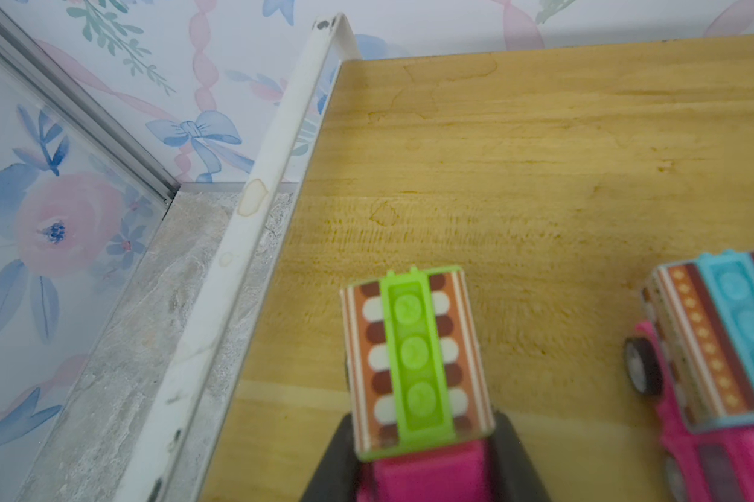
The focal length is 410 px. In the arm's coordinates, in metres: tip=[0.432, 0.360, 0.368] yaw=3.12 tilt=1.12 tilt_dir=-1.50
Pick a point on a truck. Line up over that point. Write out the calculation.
Truck: at (413, 358)
Going straight down, the gripper lands at: (418, 436)
Gap right in the picture ≈ 0.005 m
Gap up in the picture ≈ 0.008 m
Picture right, in the arm's axes = (cos(yaw), sin(yaw)) = (cos(3.12), sin(3.12)) = (-1.000, 0.022)
Picture up, in the arm's axes = (-sin(yaw), cos(yaw)) = (-0.022, -1.000)
Move = gap right × picture right + gap up × picture up = 0.005 × (-1.000, 0.022) + 0.008 × (-0.022, -1.000) = (-0.005, -0.008) m
Target = tip + move = (0.432, 0.360) + (-0.005, -0.008) = (0.427, 0.352) m
Distance to move = √((-0.005)² + (-0.008)²) = 0.009 m
Already lined up (within 0.02 m)? 0.009 < 0.02, so yes
